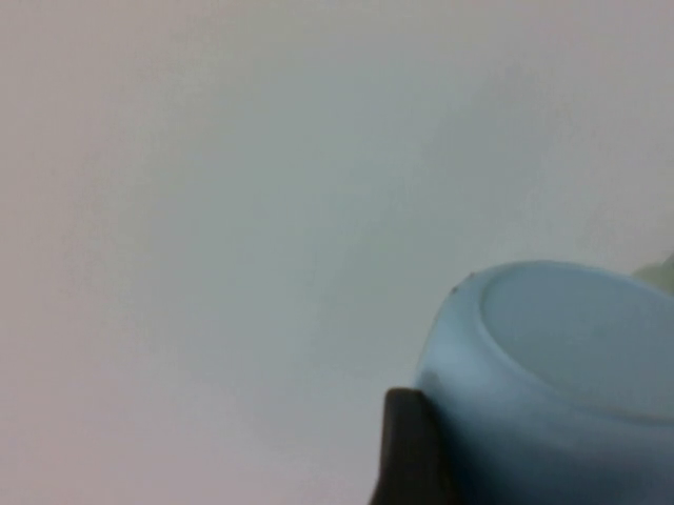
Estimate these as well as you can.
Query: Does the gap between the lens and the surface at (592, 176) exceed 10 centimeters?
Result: yes
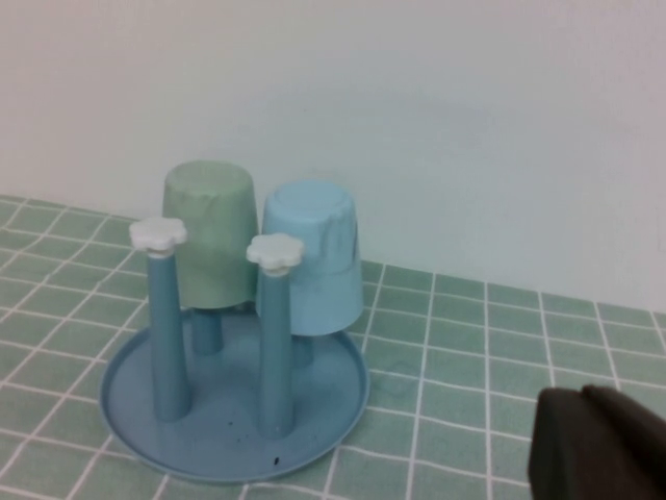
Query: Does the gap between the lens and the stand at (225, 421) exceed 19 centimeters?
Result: yes
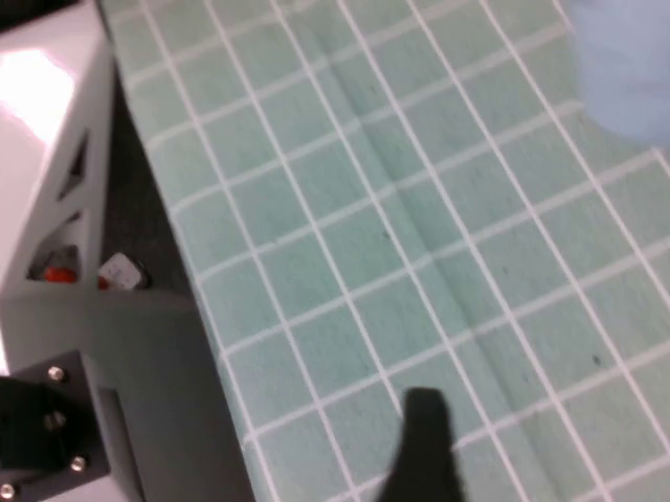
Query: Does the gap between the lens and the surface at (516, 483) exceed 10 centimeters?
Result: yes
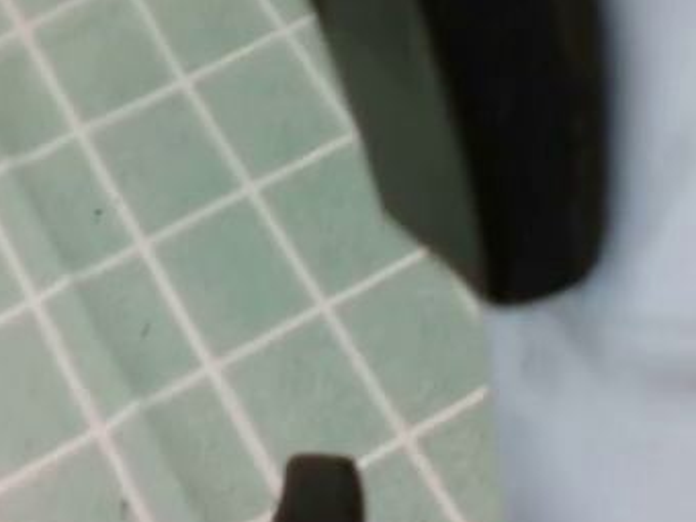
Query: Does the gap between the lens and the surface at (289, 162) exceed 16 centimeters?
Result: yes
